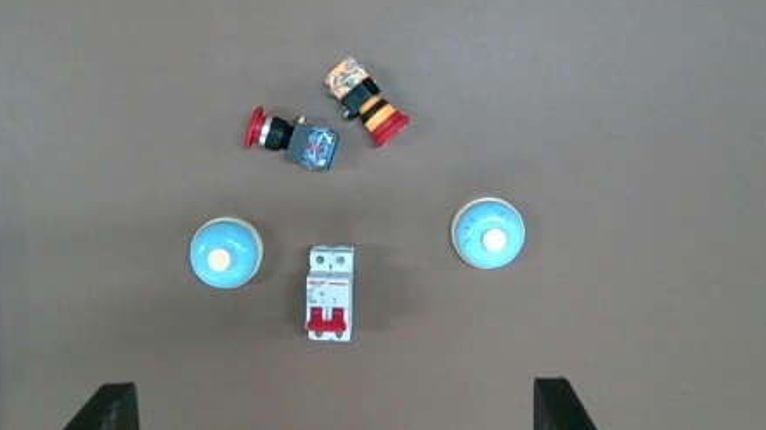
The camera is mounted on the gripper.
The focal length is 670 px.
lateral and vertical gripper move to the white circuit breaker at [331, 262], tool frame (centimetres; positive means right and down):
[-2.6, 8.3]
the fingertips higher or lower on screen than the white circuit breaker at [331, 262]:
lower
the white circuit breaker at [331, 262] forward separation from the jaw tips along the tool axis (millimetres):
396
